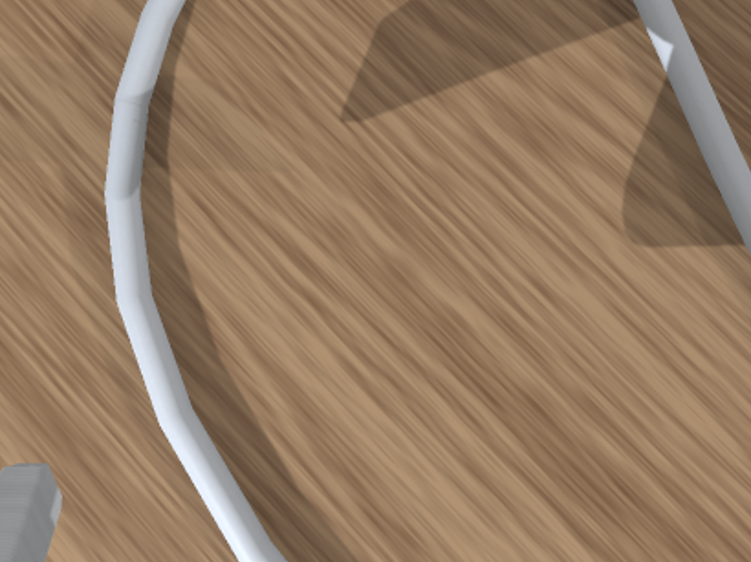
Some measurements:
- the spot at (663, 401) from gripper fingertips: 0.07 metres
